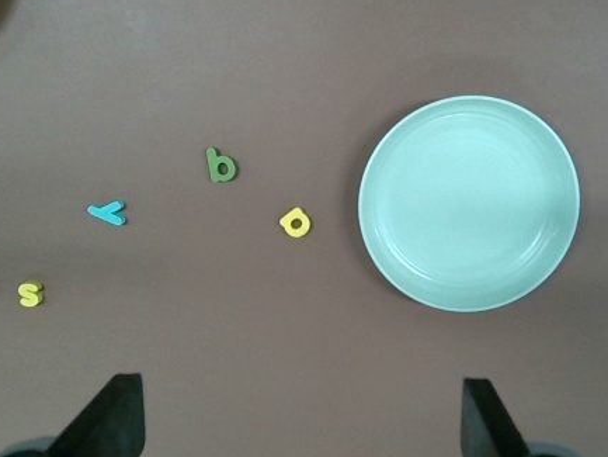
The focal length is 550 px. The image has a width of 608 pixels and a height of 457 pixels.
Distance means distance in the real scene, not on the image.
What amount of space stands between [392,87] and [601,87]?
190 millimetres

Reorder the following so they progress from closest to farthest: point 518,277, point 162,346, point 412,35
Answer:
point 412,35 → point 518,277 → point 162,346

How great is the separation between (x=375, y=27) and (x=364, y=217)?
0.563 feet

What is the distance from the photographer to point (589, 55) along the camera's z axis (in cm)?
45.9

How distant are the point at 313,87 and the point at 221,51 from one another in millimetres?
91

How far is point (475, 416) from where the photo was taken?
0.431 feet

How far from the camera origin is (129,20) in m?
0.497

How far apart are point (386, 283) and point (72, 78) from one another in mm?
356

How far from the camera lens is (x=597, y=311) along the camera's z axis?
51.4 centimetres

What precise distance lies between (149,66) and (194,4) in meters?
0.071

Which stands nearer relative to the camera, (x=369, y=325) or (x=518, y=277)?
(x=518, y=277)

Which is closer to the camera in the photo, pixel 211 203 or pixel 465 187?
pixel 465 187

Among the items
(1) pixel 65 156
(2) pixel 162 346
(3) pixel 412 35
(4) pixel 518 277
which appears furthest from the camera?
(2) pixel 162 346

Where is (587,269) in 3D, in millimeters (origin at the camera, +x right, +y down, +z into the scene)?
(272, 39, 505)

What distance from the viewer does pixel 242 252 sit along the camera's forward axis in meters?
0.539

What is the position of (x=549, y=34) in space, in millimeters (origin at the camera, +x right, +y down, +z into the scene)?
(219, -173, 458)

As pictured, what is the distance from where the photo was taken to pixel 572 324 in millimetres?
520

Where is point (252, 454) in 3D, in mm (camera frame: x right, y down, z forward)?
(-53, 237, 592)

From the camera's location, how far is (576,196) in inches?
18.44

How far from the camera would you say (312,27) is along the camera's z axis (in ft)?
1.575

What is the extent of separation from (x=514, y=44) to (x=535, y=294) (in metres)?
0.238

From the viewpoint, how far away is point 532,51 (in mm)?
464

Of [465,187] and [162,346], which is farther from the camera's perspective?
[162,346]
